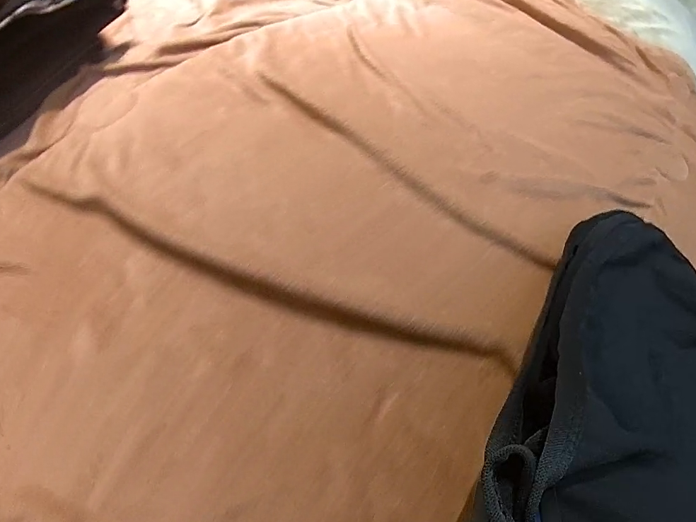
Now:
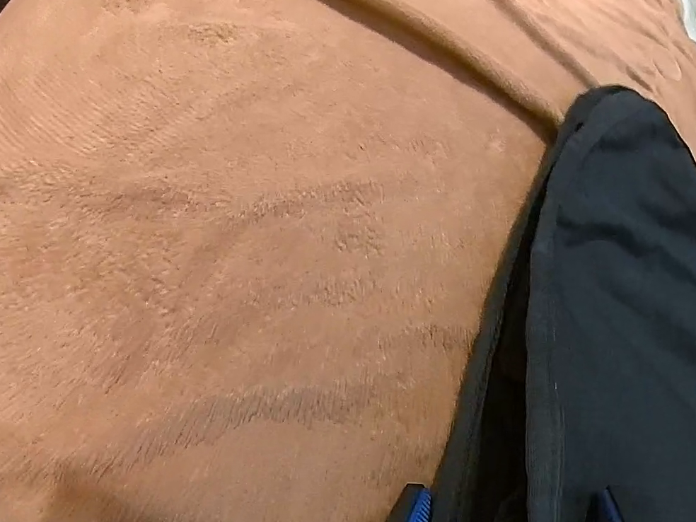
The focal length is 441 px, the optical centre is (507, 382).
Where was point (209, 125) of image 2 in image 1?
[147, 442]
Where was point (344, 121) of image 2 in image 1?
[243, 416]
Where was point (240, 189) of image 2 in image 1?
[174, 494]
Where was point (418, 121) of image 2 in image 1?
[309, 394]
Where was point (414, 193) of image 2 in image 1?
[304, 472]
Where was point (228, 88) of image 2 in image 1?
[155, 403]
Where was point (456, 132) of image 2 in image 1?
[349, 393]
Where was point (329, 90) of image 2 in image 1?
[230, 386]
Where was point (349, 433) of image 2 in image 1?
out of view
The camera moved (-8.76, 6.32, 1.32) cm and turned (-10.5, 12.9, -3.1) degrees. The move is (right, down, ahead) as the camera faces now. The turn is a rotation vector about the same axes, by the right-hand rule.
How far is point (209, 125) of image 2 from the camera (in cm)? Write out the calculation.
In image 1: (147, 442)
Lens distortion: too large to triangulate
Estimated depth ≈ 8.2 cm
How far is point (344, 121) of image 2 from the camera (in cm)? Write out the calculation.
In image 1: (243, 416)
Lens distortion: too large to triangulate
Estimated depth ≈ 11.4 cm
